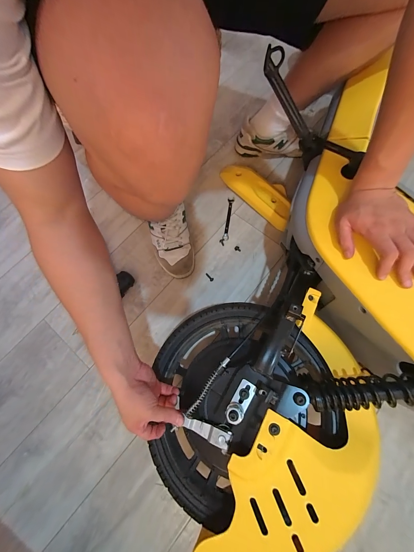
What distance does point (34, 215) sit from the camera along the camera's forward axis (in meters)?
0.276

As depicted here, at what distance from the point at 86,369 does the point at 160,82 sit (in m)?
0.629

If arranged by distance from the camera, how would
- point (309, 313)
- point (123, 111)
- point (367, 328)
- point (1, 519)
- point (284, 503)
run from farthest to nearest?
point (1, 519) > point (309, 313) > point (367, 328) > point (284, 503) > point (123, 111)

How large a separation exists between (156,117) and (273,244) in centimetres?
54.2

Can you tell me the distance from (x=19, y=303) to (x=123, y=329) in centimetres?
51.3

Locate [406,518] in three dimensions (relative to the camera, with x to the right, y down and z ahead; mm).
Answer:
(415, 505, 452)

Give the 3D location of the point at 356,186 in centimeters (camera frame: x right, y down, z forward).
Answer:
(24.0, -14.4, 34.8)

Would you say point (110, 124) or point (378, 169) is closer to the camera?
point (110, 124)

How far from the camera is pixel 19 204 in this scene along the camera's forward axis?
0.269 m

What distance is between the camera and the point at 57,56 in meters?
0.159

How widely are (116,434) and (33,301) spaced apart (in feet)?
1.410

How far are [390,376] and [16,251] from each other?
38.14 inches

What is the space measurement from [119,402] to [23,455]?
16.85 inches

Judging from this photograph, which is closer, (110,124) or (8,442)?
(110,124)

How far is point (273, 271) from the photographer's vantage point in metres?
0.621

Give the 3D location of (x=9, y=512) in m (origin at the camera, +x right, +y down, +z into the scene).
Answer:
(-0.434, 0.521, 0.478)

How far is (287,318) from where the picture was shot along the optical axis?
0.374 metres

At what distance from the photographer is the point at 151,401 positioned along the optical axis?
1.057ft

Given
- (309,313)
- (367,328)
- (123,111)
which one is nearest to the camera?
(123,111)

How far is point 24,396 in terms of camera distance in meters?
0.551

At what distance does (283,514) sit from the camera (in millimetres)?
298

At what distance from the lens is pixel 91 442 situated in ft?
1.674

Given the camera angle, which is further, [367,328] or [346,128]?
[346,128]
